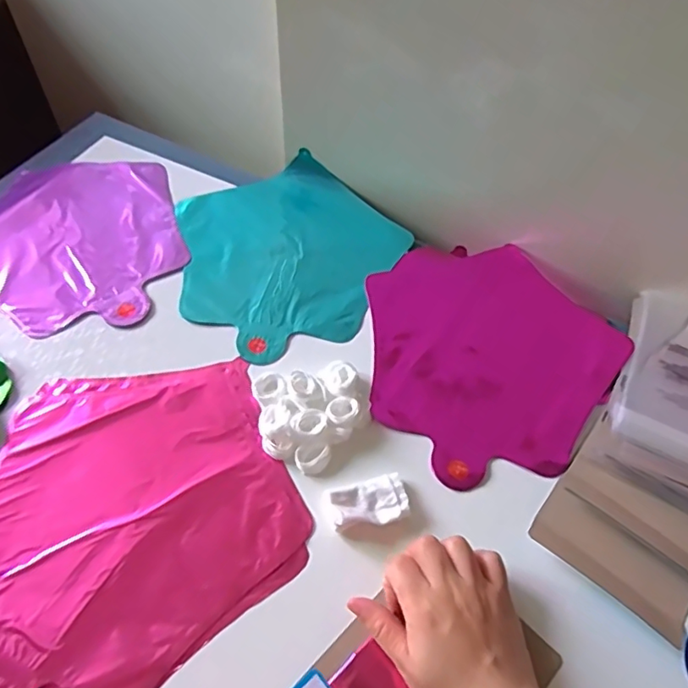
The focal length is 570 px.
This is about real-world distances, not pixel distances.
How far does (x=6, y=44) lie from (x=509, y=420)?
0.974 meters

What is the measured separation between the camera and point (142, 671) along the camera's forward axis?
358mm

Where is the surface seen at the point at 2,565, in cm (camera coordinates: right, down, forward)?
(-23.6, 15.3, 39.2)

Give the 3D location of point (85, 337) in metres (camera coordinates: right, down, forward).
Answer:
(-0.231, -0.006, 0.507)

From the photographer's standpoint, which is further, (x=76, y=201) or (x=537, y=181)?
(x=537, y=181)

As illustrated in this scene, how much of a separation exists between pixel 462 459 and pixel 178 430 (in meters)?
0.227

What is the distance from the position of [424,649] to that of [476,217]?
47.1 centimetres

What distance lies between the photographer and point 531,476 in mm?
443

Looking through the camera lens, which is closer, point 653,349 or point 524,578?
point 524,578

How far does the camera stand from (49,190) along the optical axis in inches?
24.77

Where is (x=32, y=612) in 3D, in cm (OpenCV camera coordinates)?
(-20.5, 17.7, 37.4)

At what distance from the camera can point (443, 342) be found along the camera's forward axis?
1.694 feet

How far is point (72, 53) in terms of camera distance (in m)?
0.986

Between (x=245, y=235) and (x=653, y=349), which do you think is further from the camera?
(x=245, y=235)

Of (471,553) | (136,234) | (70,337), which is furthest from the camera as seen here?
(136,234)

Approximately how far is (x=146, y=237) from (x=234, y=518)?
0.312m

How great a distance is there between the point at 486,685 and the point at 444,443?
177mm

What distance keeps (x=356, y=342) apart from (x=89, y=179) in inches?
14.44

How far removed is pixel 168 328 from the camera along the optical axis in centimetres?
51.4

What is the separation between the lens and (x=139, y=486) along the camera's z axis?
42.5cm

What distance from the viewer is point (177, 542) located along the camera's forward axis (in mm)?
405

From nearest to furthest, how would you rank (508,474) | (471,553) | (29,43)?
(471,553) < (508,474) < (29,43)

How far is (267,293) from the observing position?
1.789ft
